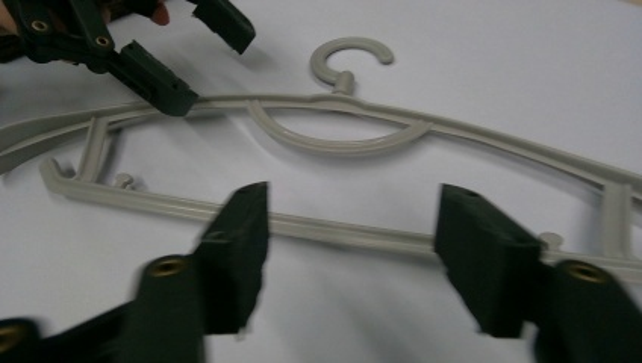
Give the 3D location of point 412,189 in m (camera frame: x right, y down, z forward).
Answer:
(0.054, 0.005, 0.193)

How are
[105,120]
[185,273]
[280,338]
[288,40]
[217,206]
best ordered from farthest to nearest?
[288,40] > [105,120] > [217,206] > [280,338] > [185,273]

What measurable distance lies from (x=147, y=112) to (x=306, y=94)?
0.378 feet

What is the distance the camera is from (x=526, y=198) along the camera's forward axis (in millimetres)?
184

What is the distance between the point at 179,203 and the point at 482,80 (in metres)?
0.23

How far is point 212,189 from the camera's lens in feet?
0.66

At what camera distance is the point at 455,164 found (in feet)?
0.66

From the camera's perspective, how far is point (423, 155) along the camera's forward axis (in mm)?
207

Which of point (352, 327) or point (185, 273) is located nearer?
point (185, 273)

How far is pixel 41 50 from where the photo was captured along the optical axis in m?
0.16

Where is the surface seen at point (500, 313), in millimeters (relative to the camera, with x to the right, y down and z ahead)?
(40, 29, 72)

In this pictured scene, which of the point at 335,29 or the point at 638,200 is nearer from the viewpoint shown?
the point at 638,200

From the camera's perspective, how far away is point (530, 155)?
0.645 feet

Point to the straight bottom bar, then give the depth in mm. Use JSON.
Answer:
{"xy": [341, 230], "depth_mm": 176}

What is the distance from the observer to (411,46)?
0.907 ft

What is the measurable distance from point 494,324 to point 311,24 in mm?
298

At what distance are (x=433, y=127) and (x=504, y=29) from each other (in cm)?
14.6

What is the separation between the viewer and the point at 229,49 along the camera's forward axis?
0.957ft
